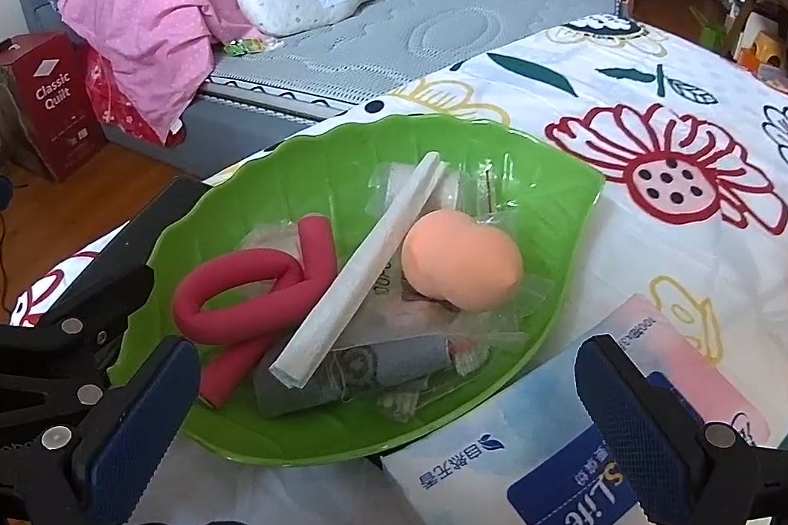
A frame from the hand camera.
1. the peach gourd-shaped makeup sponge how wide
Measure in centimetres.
3.2 cm
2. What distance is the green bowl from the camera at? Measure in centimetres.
26.0 cm
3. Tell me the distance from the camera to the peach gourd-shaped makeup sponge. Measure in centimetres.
16.9 cm
